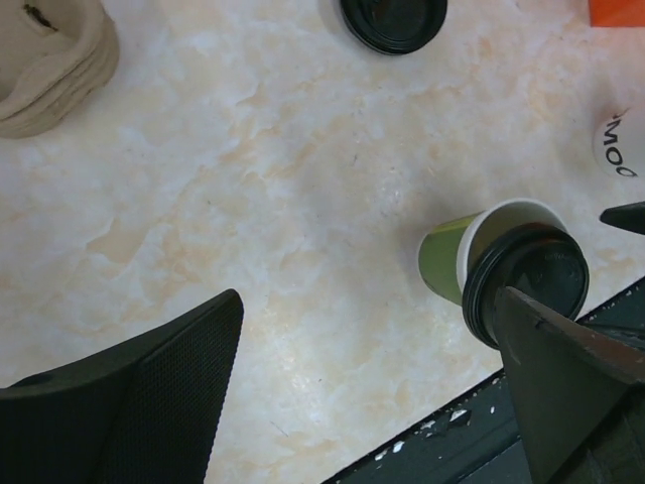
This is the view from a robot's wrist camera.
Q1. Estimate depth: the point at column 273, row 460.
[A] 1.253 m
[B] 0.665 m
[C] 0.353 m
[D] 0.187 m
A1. [C]

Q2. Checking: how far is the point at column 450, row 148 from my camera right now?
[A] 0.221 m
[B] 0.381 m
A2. [B]

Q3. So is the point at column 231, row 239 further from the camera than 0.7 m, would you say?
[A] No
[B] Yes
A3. [A]

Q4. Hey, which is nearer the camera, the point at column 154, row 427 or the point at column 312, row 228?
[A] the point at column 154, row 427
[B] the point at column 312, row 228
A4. [A]

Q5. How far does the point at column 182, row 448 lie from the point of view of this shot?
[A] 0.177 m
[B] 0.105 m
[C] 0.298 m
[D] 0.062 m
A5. [B]

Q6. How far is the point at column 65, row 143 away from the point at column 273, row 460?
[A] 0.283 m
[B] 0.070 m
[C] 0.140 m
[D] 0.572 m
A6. [A]

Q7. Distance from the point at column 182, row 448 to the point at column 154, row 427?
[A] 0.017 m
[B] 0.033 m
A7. [A]

